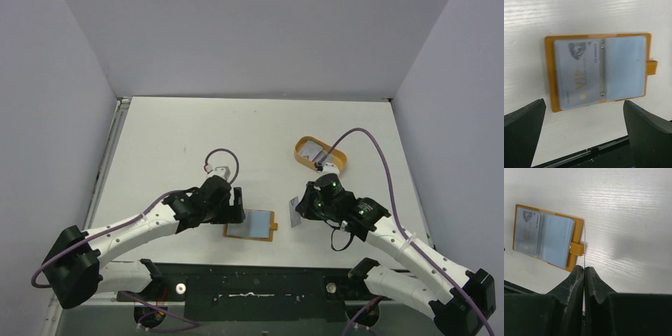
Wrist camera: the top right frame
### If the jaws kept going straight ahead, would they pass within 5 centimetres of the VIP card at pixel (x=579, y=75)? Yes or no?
yes

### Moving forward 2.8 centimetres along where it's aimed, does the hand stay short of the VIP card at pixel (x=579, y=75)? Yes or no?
yes

